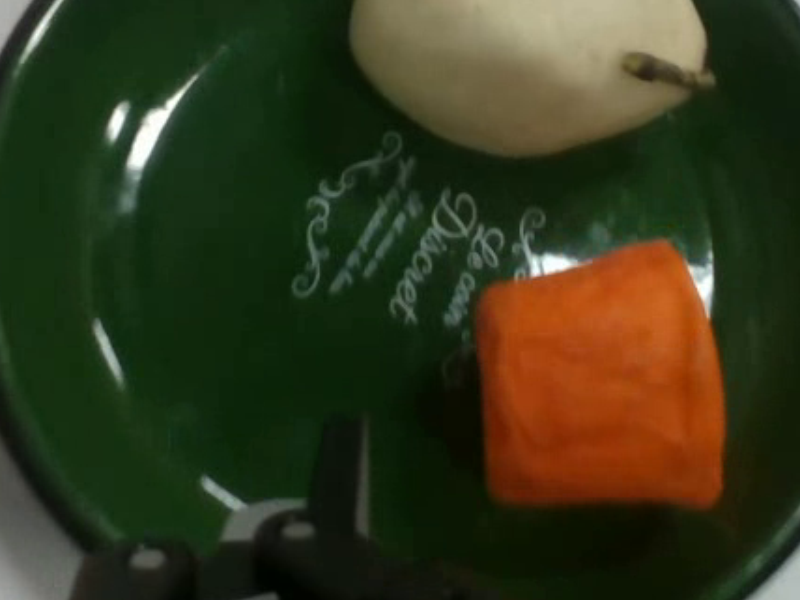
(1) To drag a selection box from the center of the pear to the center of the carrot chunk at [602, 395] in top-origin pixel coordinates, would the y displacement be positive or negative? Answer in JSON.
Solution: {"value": "positive"}
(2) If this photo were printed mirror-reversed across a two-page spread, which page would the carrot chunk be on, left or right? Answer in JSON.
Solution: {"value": "left"}
